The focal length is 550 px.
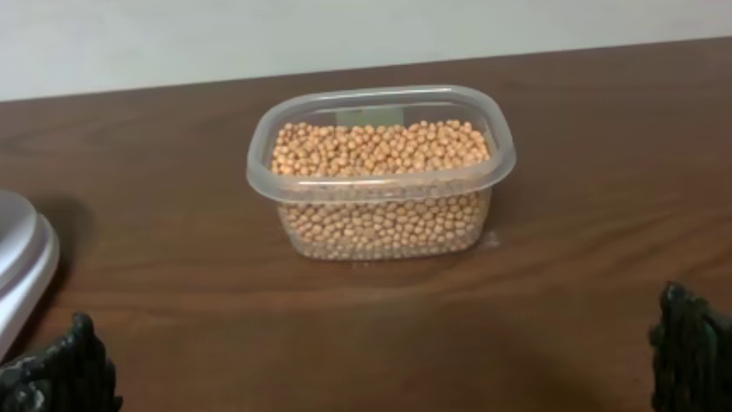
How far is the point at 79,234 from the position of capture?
1.321 feet

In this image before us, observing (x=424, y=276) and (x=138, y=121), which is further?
(x=138, y=121)

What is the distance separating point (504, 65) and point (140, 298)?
0.42 m

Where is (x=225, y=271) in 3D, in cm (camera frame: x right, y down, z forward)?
(-9.0, 4.2, 35.9)

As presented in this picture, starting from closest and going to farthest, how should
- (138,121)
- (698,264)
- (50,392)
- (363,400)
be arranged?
(50,392) → (363,400) → (698,264) → (138,121)

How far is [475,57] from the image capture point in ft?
1.97

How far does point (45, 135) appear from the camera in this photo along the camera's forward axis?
53.3cm

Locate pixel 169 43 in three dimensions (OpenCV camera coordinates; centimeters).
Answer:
(-21.0, -17.3, 57.6)

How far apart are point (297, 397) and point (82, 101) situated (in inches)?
18.16

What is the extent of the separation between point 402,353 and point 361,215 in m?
0.08

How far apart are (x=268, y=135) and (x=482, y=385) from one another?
19.4 cm

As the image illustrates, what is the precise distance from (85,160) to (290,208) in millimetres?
263

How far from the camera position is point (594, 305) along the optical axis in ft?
1.02

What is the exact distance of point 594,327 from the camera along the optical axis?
30.0 centimetres

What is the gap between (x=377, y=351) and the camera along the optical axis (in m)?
0.30

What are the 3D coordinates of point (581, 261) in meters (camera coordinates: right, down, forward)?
(0.131, 0.033, 0.340)

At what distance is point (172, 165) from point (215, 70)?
0.17 m

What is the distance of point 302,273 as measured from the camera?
352 mm

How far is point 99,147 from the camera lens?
50.5 cm

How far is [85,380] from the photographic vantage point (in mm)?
92

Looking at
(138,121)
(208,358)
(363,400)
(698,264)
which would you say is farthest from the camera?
(138,121)

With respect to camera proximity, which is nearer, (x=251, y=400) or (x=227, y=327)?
(x=251, y=400)

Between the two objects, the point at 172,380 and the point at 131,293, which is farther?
the point at 131,293
